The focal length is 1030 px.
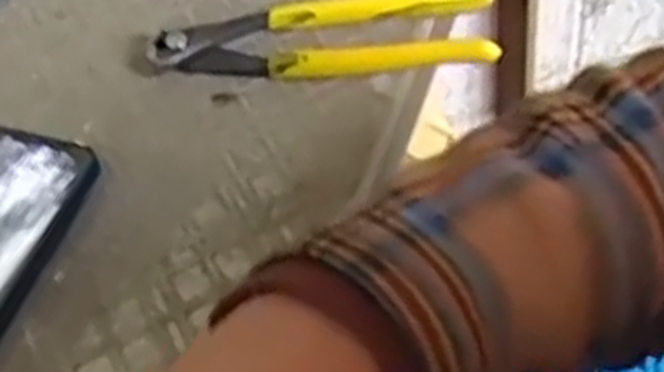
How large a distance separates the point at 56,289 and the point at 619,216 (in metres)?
0.259

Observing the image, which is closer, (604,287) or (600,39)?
(604,287)

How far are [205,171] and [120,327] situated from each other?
0.084 m

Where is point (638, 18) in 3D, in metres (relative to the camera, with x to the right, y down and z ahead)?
(0.265, -0.145, 0.903)

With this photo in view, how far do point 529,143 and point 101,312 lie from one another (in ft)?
0.731

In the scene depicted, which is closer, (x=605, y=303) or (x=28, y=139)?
(x=605, y=303)

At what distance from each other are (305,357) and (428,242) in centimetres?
4.1

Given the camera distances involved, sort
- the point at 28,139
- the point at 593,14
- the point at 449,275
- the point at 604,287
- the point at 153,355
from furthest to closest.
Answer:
the point at 593,14 > the point at 28,139 > the point at 153,355 > the point at 604,287 > the point at 449,275

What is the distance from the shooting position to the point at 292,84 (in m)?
0.490

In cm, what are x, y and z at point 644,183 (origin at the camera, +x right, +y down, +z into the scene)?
(8.1, -0.1, 27.2)

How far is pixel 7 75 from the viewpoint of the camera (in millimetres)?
519

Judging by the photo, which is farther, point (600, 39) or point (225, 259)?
point (600, 39)

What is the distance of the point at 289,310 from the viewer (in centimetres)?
23.8

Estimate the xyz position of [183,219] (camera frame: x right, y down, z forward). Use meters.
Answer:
(-0.066, 0.015, 0.454)

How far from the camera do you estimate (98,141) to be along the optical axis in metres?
0.485

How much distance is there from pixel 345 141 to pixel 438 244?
0.229 metres

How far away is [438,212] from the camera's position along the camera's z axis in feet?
0.829

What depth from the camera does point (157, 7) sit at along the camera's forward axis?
1.762ft

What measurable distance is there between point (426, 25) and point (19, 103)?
206mm

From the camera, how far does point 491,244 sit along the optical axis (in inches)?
10.30

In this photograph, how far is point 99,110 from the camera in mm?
496

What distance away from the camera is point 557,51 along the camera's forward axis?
3.150ft

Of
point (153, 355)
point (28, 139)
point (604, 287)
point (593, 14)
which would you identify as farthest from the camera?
point (593, 14)
